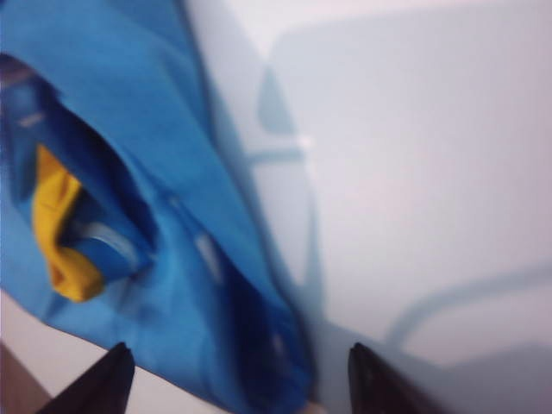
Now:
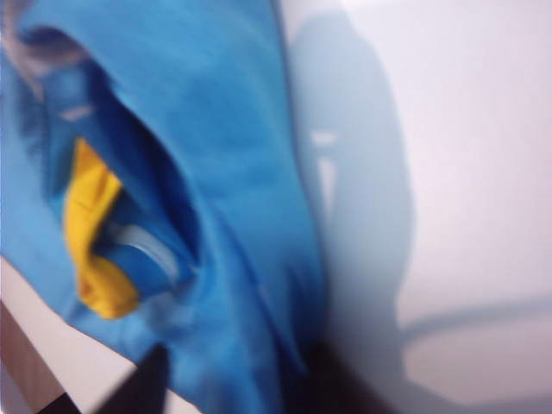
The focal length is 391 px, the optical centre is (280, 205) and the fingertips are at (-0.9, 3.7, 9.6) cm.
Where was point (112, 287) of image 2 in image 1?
[79, 272]
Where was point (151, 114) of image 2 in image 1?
[90, 112]
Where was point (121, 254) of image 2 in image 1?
[85, 244]
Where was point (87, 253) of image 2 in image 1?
[55, 245]
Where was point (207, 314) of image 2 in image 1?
[169, 296]
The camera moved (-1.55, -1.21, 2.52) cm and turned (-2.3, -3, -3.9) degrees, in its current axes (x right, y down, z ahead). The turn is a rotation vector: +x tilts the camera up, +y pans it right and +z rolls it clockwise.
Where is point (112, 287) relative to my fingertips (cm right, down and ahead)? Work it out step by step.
In image 1: (79, 272)
Lens distortion: small
Without the rotation = (79, 272) rotated by (2.3, 3, 3.9) degrees = (102, 242)
Disparity in y = 242 − 287 = -45 px
Pixels from centre = 242 − 205 = 37 px
Depth = (focal length × move down − pixels from centre × move ahead) / disparity = (391 × (-1.21) − 37 × 2.52) / (-45) = (-473.11 − 93.24) / (-45) = -566.35 / (-45) = 12.6 cm
Right of the camera = (x − centre x) × depth / focal length = (112 − 280) × 12.6 / 391 = -5.4 cm
Down from the camera = (y − centre y) × depth / focal length = (287 − 205) × 12.6 / 391 = 2.6 cm
Offset = (right, down, depth) − fingertips = (-5.4, 2.6, 12.6) − (-0.9, 3.7, 9.6) = (-4.5, -1.1, 3.0) cm
Would the fingertips close on that exact spot? no
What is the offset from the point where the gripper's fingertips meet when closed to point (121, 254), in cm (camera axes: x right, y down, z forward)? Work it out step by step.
In image 1: (85, 244)
Lens distortion: small
Without the rotation = (85, 244) rotated by (2.3, 3, 3.9) degrees = (109, 215)
Disparity in y = 215 − 254 = -39 px
Pixels from centre = 215 − 205 = 10 px
Depth = (focal length × move down − pixels from centre × move ahead) / disparity = (391 × (-1.21) − 10 × 2.52) / (-39) = (-473.11 − 25.2) / (-39) = -498.31 / (-39) = 12.8 cm
Right of the camera = (x − centre x) × depth / focal length = (121 − 280) × 12.8 / 391 = -5.2 cm
Down from the camera = (y − centre y) × depth / focal length = (254 − 205) × 12.8 / 391 = 1.6 cm
Offset = (right, down, depth) − fingertips = (-5.2, 1.6, 12.8) − (-0.9, 3.7, 9.6) = (-4.3, -2.1, 3.2) cm
Would the fingertips close on that exact spot? no
